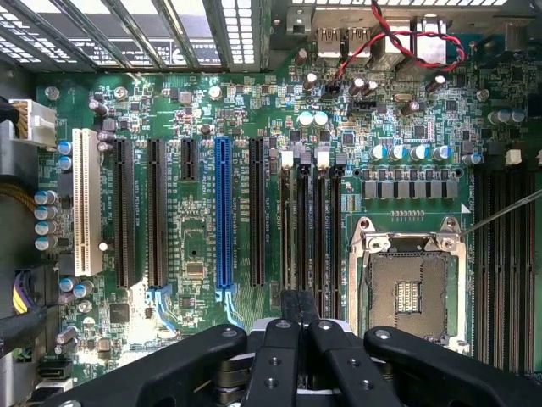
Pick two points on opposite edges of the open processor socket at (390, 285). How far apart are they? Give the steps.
Actual size ≈ 7.8 cm
Opposite edges: (348, 285), (466, 285)
Size in the image = 466 - 348 = 118 px
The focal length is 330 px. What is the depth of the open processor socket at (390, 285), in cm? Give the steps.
Depth = focal length · actual size / size in the image = 330 · 7.8 / 118 = 21.8 cm
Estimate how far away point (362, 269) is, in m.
0.213
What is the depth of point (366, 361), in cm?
8.7
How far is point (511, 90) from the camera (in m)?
0.216
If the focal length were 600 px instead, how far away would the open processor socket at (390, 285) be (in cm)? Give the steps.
Depth = focal length · actual size / size in the image = 600 · 7.8 / 118 = 39.7 cm
